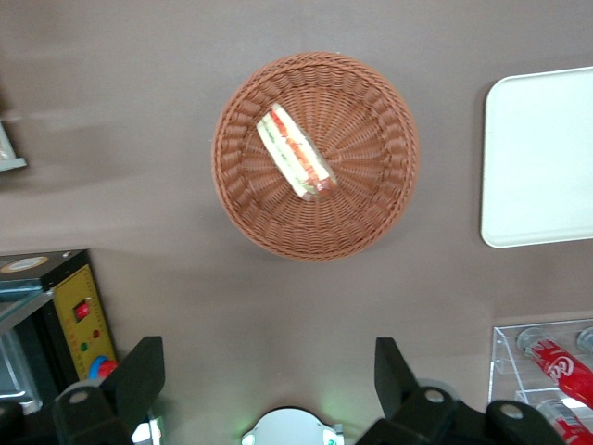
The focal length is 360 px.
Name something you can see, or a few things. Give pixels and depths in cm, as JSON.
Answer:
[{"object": "tray", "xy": [537, 158], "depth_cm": 55.7}]

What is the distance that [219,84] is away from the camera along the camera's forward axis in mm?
529

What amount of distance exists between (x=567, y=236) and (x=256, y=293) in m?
0.533

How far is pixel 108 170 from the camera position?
1.857 ft

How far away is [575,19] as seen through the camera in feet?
1.652

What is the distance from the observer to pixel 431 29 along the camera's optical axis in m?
0.507

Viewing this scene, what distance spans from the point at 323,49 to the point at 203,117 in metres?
0.203

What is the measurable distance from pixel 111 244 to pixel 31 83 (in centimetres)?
26.4

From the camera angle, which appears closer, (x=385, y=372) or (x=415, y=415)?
(x=415, y=415)

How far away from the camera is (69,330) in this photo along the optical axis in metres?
0.529

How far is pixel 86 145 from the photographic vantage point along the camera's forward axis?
1.819 feet

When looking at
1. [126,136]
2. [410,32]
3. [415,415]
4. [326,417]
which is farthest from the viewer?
[326,417]

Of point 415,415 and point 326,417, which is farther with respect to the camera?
point 326,417

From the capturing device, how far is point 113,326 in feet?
2.125

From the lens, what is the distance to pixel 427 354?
26.17 inches

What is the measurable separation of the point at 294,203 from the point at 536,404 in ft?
1.981

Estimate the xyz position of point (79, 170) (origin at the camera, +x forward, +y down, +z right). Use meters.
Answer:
(0.566, -0.091, -0.349)

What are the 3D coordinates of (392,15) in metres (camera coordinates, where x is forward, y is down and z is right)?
(0.502, -0.298, 0.131)
